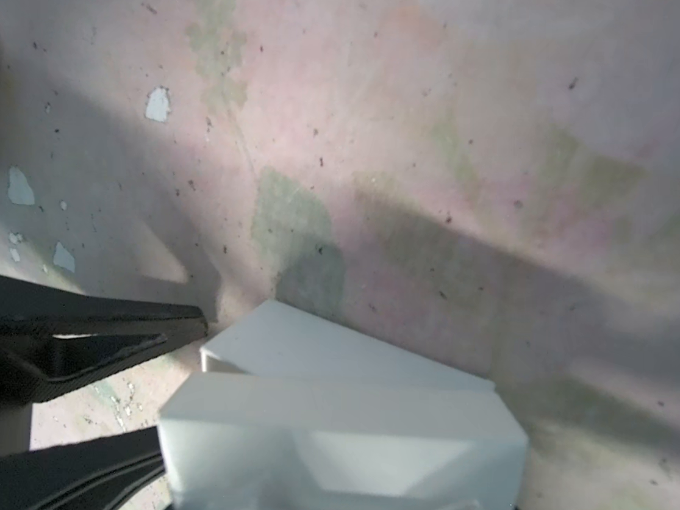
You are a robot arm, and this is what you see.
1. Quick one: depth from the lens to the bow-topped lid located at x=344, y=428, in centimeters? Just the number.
7.0
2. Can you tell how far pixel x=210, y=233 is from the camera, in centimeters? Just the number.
14.2
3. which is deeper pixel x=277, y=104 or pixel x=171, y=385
pixel x=171, y=385
